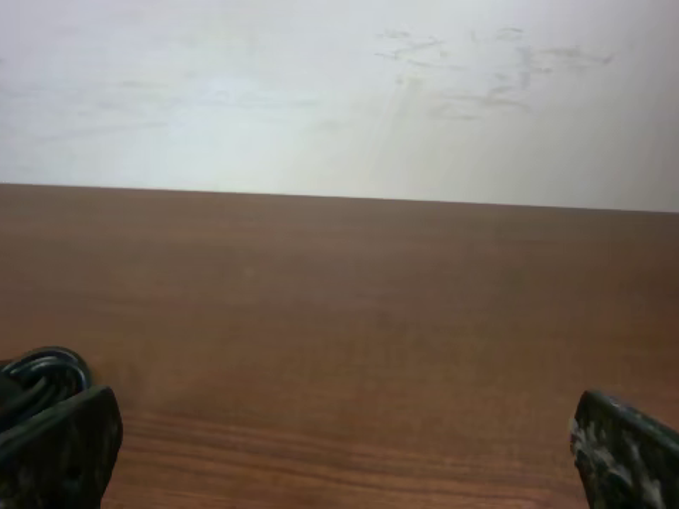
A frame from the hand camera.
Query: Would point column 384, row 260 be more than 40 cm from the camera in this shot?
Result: Yep
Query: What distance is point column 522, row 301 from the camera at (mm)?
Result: 424 mm
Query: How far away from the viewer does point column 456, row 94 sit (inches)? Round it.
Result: 22 in
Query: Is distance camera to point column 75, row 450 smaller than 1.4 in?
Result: Nope
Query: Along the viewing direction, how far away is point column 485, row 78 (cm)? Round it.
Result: 54 cm
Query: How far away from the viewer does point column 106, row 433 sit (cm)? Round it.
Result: 9 cm
